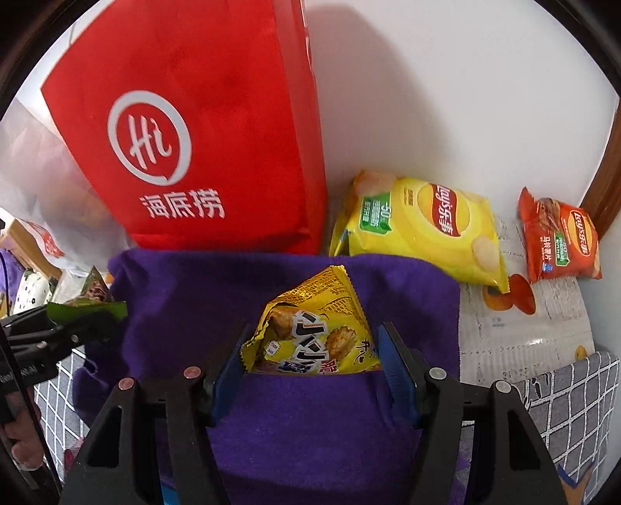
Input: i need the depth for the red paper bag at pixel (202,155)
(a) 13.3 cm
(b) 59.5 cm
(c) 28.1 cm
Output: (a) 13.3 cm
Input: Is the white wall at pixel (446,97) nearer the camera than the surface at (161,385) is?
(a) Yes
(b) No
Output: (b) No
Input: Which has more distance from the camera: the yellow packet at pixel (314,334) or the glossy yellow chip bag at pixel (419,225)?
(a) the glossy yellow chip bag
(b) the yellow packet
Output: (a) the glossy yellow chip bag
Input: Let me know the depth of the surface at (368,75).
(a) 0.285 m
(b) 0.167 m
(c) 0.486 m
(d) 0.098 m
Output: (b) 0.167 m
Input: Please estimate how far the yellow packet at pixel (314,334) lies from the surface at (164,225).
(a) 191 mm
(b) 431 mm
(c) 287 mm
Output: (a) 191 mm
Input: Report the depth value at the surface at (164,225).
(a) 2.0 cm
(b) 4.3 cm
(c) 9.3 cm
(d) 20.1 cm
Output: (d) 20.1 cm
